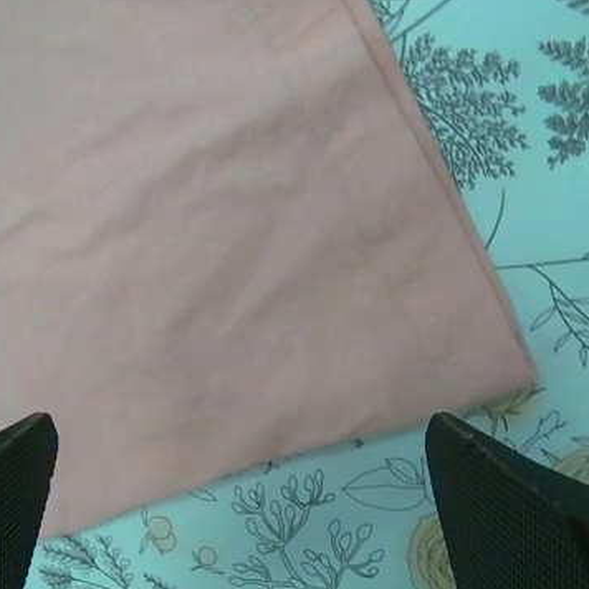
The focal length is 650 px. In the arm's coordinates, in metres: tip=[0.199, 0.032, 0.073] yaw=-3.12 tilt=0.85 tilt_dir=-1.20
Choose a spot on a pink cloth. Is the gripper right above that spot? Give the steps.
Pink cloth: pixel (121, 189)
Where the gripper would land: (315, 389)
Gap right in the picture ~ -0.070 m
Gap up in the picture ~ 0.067 m
Picture right, in the arm's axes = (cos(yaw), sin(yaw)) = (cos(-3.12), sin(-3.12)) = (-1.000, -0.022)
Picture up, in the arm's axes = (-sin(yaw), cos(yaw)) = (0.022, -1.000)
Move = gap right * picture right + gap up * picture up = -0.070 * (-1.000, -0.022) + 0.067 * (0.022, -1.000) = (0.071, -0.065) m
New position = tip + move = (0.199, 0.032) + (0.071, -0.065) = (0.270, -0.033) m
Length of the move = sqrt(0.071**2 + (-0.065)**2) = 0.096 m
Lined up (within 0.02 m)? 0.096 >= 0.02, so no
